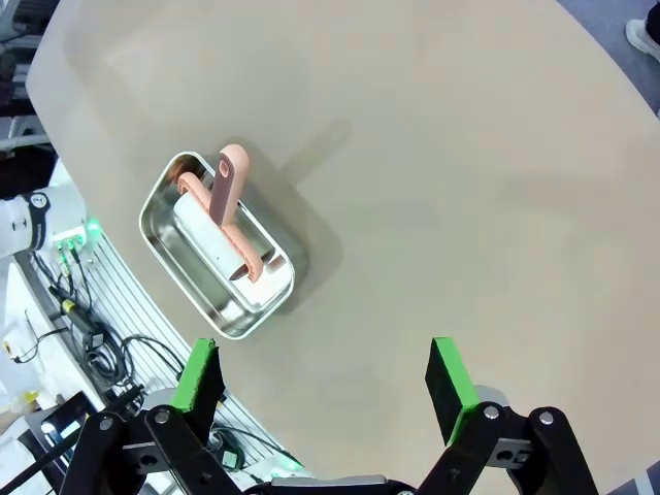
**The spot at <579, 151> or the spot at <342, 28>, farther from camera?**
The spot at <342, 28>

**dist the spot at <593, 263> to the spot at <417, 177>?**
0.193 m

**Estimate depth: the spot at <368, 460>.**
0.430 m

